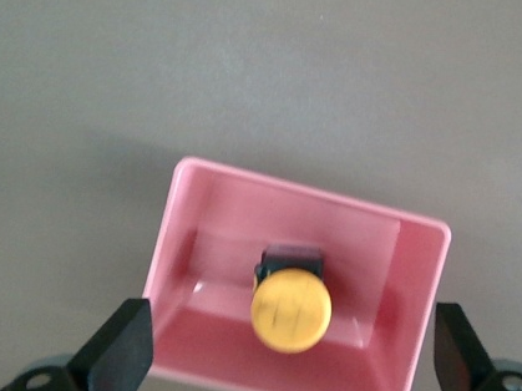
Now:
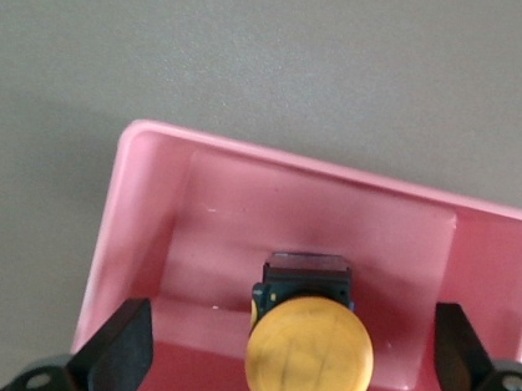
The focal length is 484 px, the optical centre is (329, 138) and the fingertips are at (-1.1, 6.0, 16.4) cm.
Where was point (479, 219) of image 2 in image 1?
[412, 225]
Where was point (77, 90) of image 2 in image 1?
[131, 127]
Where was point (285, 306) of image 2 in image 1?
[277, 274]
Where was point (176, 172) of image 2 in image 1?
[205, 189]
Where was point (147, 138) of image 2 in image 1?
[191, 169]
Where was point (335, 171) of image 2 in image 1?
[315, 192]
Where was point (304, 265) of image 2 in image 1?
[290, 253]
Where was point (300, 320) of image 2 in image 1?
[285, 283]
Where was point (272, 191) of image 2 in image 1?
[269, 202]
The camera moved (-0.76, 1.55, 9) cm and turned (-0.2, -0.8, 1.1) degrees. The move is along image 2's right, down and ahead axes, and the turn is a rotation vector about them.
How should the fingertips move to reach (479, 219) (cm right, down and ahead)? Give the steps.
Match in image 1: (412, 225)
Lens distortion: small
Without the rotation = (412, 225) rotated by (0.2, 0.8, -1.1) degrees = (421, 222)
Shift in x = 421 − 479 = -58 px
Pixels from centre = 421 − 329 = 92 px
Depth = (focal length × move right − pixels from centre × move ahead) ÷ shift = (484 × (-0.76) − 92 × 9) ÷ (-58) = (-367.84 − 828) ÷ (-58) = -1195.84 ÷ (-58) = 20.6 cm
Right of the camera = (x − centre x) × depth ÷ focal length = (479 − 329) × 20.6 ÷ 484 = 6.4 cm
Down from the camera = (y − centre y) × depth ÷ focal length = (219 − 138) × 20.6 ÷ 484 = 3.4 cm
From the fingertips = (right, down, depth) − fingertips = (6.4, 3.4, 20.6) − (-1.1, 6.0, 16.4) = (7.5, -2.6, 4.2) cm
Between the fingers? no
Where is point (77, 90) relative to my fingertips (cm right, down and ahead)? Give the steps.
Match in image 1: (131, 127)
Lens distortion: small
Without the rotation = (131, 127) rotated by (0.2, 0.8, -1.1) degrees = (139, 129)
Shift in x = 139 − 77 = 62 px
Pixels from centre = 139 − 329 = -190 px
Depth = (focal length × move right − pixels from centre × move ahead) ÷ shift = (484 × (-0.76) − (-190) × 9) ÷ 62 = (-367.84 − (-1710)) ÷ 62 = 1342.16 ÷ 62 = 21.6 cm
Right of the camera = (x − centre x) × depth ÷ focal length = (77 − 329) × 21.6 ÷ 484 = -11.2 cm
Down from the camera = (y − centre y) × depth ÷ focal length = (90 − 138) × 21.6 ÷ 484 = -2.1 cm
From the fingertips = (right, down, depth) − fingertips = (-11.2, -2.1, 21.6) − (-1.1, 6.0, 16.4) = (-10.1, -8.1, 5.2) cm
Between the fingers? no
